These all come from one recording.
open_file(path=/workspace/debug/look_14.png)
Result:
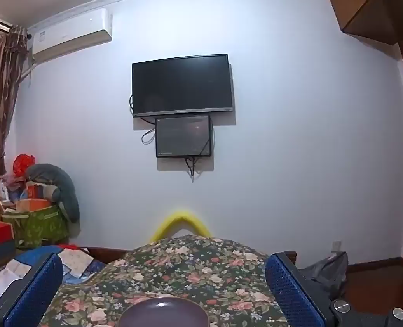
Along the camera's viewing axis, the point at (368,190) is 1.62 meters out.
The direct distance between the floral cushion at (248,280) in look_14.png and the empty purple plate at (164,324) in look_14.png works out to 0.33 meters.
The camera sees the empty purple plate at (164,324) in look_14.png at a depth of 0.42 meters.
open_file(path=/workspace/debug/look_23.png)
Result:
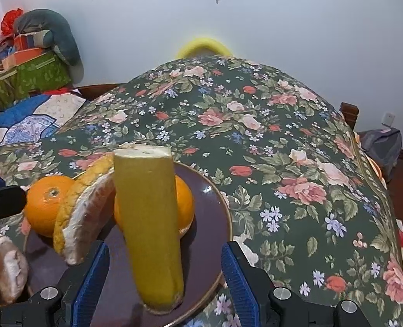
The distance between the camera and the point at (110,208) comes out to 0.20 meters.
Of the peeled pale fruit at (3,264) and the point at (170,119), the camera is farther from the point at (170,119).
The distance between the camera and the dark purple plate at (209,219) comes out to 0.20 meters.
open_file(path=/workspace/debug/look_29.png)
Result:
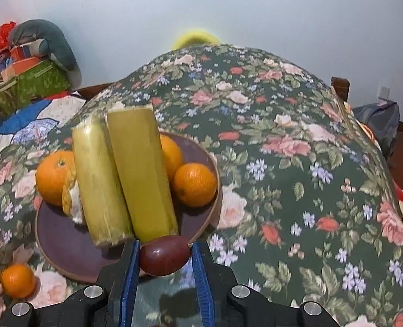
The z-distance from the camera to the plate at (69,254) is 0.18 meters.
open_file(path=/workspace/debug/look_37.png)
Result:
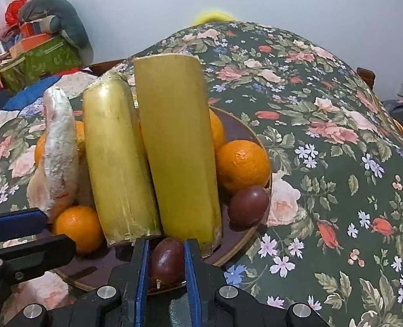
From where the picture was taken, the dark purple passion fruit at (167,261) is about 0.11 meters away.
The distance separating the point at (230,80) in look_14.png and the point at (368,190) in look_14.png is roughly 1.40 meters.
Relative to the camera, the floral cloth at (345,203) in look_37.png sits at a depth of 0.16 meters.
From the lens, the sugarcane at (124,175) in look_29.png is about 0.16 meters away.
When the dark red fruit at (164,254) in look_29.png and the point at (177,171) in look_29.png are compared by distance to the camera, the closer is the dark red fruit at (164,254) in look_29.png.
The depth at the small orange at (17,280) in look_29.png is 0.13 meters.
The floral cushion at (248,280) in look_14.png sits 0.66 meters from the camera.
